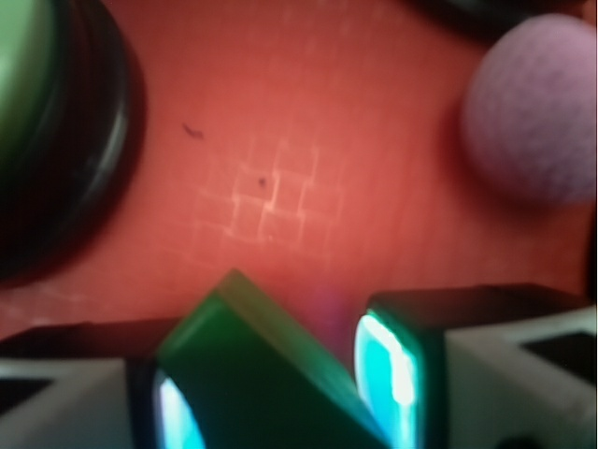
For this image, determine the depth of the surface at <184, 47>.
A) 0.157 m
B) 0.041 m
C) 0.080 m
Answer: C
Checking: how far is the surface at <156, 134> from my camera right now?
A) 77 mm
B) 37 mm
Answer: A
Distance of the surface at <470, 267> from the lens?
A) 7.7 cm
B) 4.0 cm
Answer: A
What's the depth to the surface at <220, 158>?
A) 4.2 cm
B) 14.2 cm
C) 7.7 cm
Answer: C
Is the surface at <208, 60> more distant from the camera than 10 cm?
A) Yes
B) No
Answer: B
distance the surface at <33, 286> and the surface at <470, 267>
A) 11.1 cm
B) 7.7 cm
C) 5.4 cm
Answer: A
